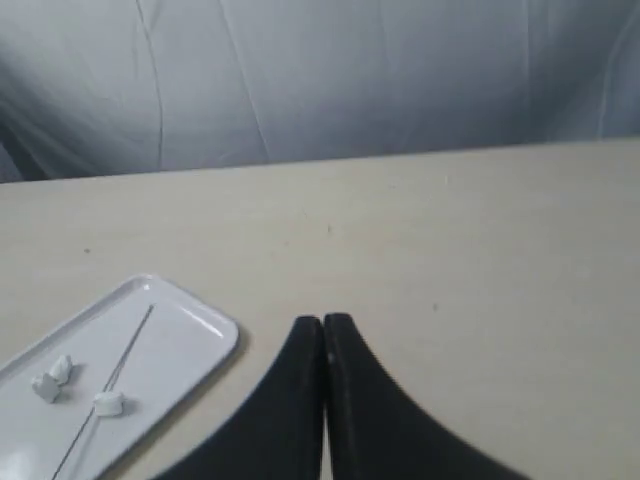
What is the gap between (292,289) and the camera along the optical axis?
0.564m

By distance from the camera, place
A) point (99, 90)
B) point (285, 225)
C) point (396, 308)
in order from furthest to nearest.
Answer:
1. point (99, 90)
2. point (285, 225)
3. point (396, 308)

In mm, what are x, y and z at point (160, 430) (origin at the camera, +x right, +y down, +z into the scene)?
(-138, 186, 436)

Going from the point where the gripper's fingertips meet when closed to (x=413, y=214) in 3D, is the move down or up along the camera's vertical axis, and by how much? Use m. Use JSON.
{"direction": "up", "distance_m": 0.039}

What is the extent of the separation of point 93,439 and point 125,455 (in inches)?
1.48

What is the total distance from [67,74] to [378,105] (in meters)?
0.569

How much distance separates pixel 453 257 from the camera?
57.2cm

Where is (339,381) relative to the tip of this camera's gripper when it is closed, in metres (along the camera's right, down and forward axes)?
(0.002, -0.005, -0.034)

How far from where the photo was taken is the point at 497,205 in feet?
2.112

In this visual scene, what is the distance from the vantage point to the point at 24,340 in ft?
1.810

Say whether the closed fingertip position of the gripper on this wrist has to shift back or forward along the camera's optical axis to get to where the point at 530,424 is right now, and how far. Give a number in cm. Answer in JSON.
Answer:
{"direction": "forward", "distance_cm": 27.9}

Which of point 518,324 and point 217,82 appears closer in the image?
point 518,324

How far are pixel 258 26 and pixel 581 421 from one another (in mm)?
664

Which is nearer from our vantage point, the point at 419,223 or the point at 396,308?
the point at 396,308

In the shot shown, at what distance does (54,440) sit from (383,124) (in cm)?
62.1

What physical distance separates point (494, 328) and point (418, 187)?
0.270 metres

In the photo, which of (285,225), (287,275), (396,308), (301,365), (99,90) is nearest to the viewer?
(301,365)

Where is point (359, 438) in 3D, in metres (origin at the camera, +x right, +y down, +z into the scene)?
(0.006, 0.030, 0.068)

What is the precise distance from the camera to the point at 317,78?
2.615ft

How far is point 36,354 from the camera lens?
0.526 m

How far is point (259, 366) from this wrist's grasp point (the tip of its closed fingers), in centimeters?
38.1

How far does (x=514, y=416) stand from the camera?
1.334ft

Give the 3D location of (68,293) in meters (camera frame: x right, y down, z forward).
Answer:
(-0.307, 0.092, 0.611)

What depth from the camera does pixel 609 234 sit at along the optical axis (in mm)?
570

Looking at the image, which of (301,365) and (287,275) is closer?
(301,365)

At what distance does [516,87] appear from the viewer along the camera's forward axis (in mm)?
744

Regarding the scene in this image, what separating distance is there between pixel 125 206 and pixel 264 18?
36.1 centimetres
